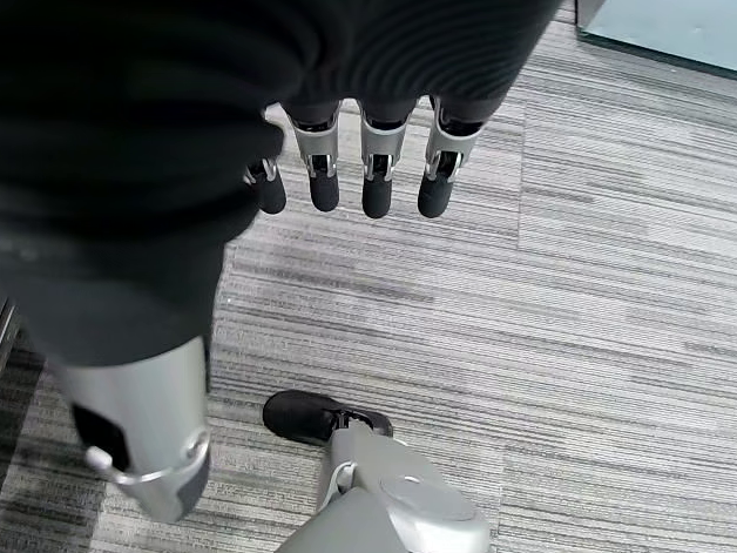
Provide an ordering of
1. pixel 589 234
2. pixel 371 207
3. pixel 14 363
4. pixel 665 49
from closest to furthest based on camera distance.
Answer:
pixel 371 207 → pixel 14 363 → pixel 589 234 → pixel 665 49

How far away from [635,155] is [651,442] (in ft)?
1.587

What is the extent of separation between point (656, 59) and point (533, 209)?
444 millimetres

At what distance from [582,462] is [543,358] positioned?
15.0 centimetres

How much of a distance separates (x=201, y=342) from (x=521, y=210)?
2.135 feet

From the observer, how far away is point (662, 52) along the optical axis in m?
0.767

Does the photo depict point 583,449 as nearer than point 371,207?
No

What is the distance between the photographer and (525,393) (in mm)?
552

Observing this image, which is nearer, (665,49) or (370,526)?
(370,526)

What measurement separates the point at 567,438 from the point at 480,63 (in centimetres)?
60.7

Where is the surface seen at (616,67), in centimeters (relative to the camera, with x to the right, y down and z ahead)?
(47.6, -40.0, 75.8)

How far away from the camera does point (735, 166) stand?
713mm

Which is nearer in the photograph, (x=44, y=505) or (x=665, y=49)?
(x=44, y=505)

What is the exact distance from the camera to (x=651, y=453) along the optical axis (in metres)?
0.544

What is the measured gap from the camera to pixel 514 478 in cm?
51.6

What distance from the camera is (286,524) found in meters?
0.474

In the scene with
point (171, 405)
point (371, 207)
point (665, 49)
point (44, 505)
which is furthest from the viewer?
point (665, 49)

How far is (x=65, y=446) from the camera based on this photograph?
474 millimetres

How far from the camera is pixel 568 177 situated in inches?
26.49

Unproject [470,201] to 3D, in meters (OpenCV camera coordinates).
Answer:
(0.171, -0.126, 0.644)

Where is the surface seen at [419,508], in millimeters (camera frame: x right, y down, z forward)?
(33, 151, 236)

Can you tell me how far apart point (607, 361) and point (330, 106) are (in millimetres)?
627

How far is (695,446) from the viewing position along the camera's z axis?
1.816 feet
